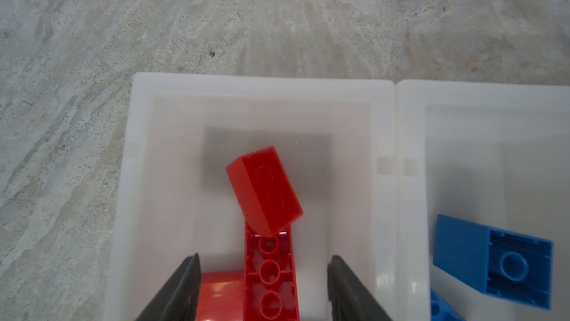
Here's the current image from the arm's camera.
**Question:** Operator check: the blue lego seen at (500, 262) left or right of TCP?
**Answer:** Right.

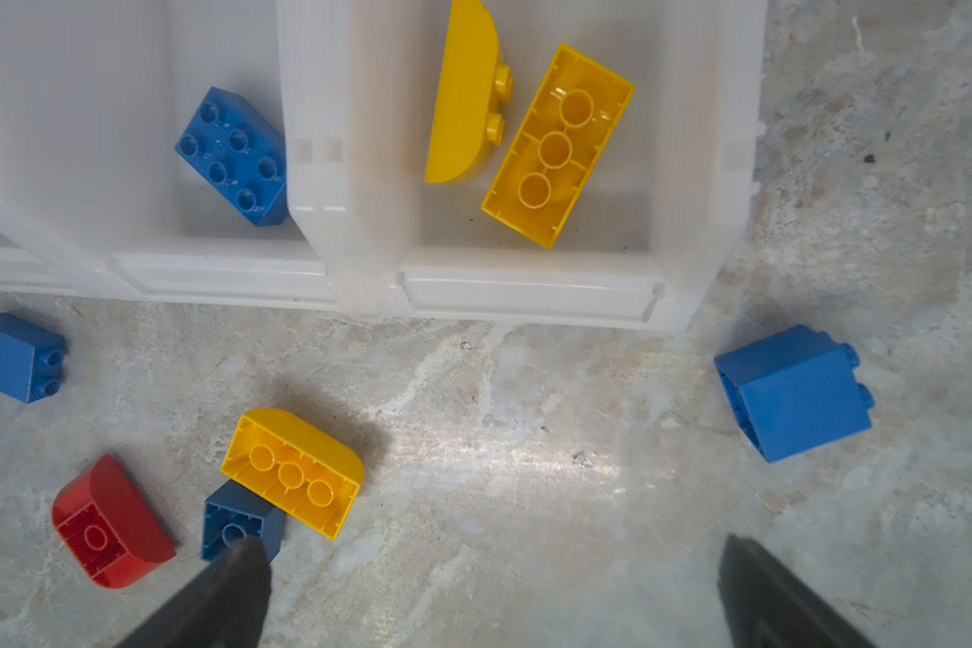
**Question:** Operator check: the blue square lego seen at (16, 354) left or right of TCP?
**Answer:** Left.

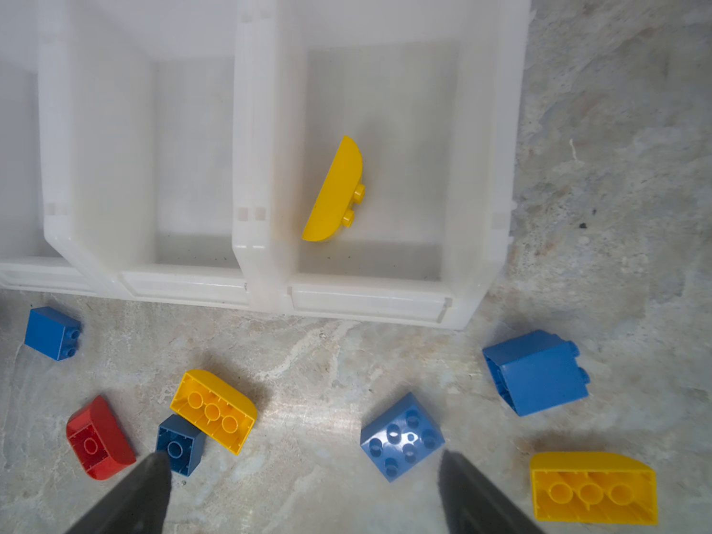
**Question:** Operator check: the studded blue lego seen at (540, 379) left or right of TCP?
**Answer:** Right.

